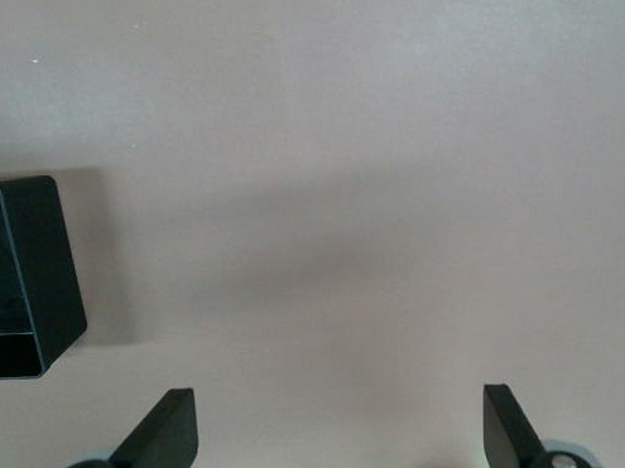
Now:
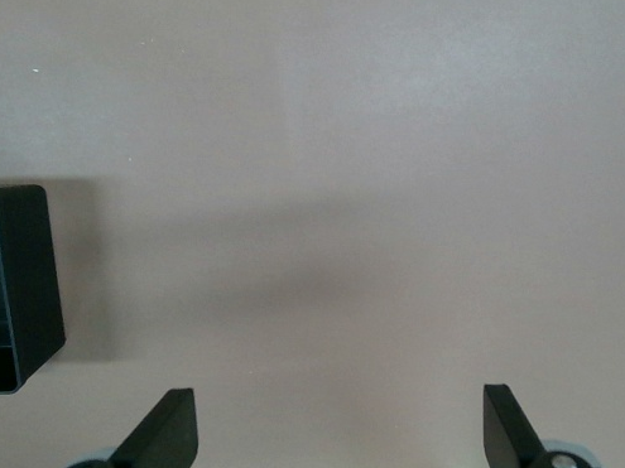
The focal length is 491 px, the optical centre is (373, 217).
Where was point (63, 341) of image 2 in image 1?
[85, 326]
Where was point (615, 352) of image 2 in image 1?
out of view
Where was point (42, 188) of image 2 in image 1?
[52, 179]
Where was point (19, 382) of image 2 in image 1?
[43, 368]
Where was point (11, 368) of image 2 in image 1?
[35, 355]
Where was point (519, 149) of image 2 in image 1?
[529, 113]
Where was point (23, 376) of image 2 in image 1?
[47, 362]
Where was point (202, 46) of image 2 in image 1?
[196, 25]
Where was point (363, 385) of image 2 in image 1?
[378, 360]
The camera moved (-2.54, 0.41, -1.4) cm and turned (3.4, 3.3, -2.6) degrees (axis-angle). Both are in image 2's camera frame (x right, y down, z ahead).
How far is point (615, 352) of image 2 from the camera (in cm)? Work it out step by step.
Match in image 1: out of view, so can't triangulate
Depth ≈ 64.8 cm
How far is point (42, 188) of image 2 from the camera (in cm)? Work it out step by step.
Match in image 1: (52, 179)
Lens distortion: small
With the camera's turn undone = (52, 179) rotated by (-3.4, -3.3, 2.6) degrees = (13, 192)
Parallax in x = 13 − 42 = -29 px
Pixels from centre = 13 − 373 = -360 px
Depth = (focal length × move right − pixels from centre × move ahead) ÷ parallax = (491 × (-2.54) − (-360) × (-1.4)) ÷ (-29) = (-1247.14 − 504) ÷ (-29) = -1751.14 ÷ (-29) = 60.4 cm
